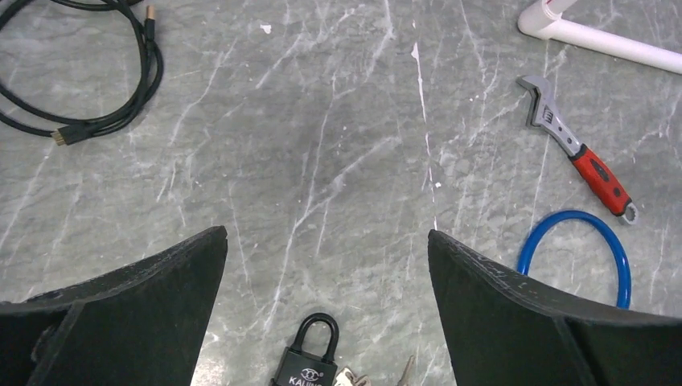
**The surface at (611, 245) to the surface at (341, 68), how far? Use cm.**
approx 42.8 centimeters

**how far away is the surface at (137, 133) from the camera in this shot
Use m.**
0.327 meters, roughly.

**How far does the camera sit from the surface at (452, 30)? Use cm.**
43.9 centimeters.

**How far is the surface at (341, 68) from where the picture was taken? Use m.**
The surface at (341, 68) sits about 0.392 meters away.

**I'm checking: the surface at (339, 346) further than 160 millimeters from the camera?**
Yes

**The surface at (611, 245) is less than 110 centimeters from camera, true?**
Yes

